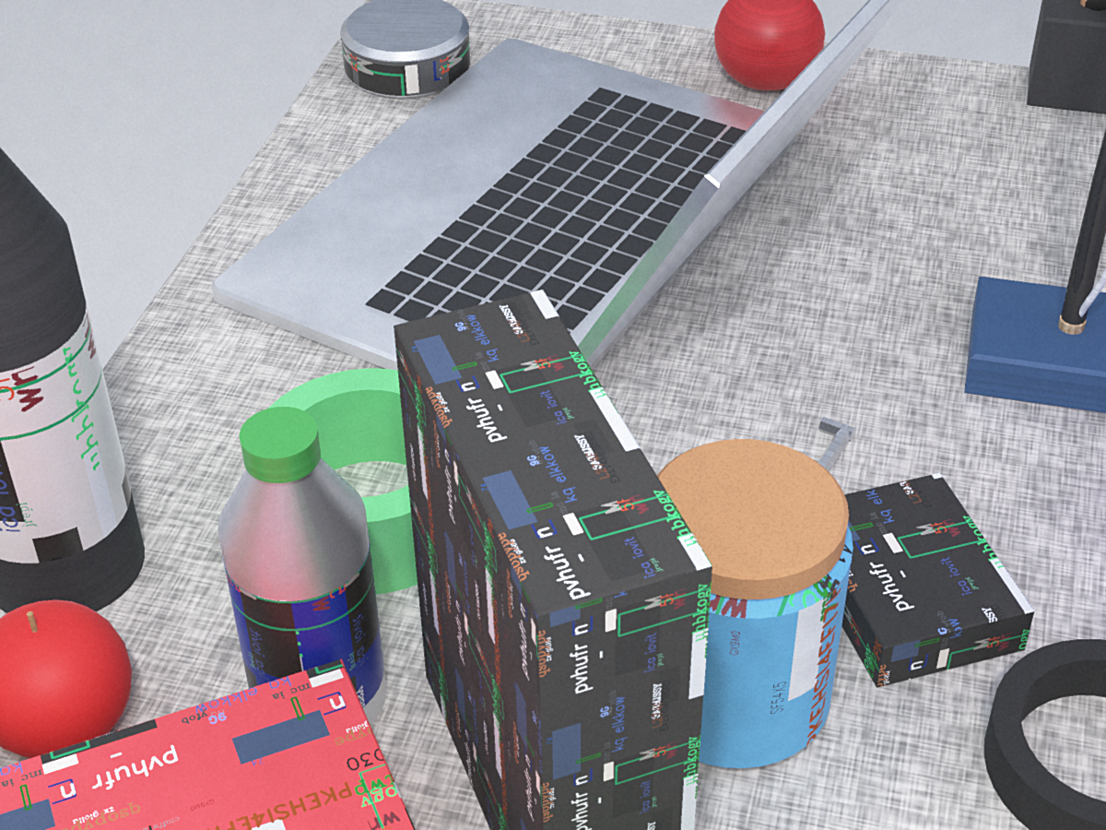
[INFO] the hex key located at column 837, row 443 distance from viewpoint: 887 mm.
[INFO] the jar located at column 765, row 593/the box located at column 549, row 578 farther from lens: The jar.
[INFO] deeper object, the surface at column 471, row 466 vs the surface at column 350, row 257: The surface at column 350, row 257.
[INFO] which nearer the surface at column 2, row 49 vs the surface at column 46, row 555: The surface at column 46, row 555.
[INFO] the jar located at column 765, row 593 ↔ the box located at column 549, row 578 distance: 146 mm.
